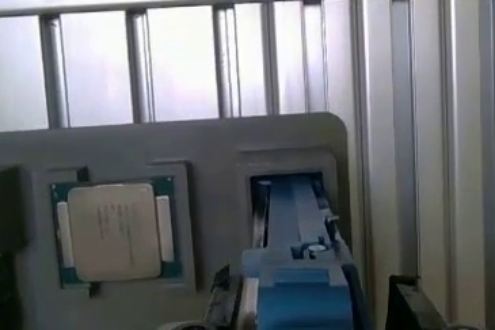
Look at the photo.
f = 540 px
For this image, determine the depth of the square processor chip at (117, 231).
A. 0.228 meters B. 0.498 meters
A. 0.228 meters

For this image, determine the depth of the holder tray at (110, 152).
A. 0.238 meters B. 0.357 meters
A. 0.238 meters

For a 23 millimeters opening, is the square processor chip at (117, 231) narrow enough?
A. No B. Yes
A. No

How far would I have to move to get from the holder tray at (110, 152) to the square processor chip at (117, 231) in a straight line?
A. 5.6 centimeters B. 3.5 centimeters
B. 3.5 centimeters

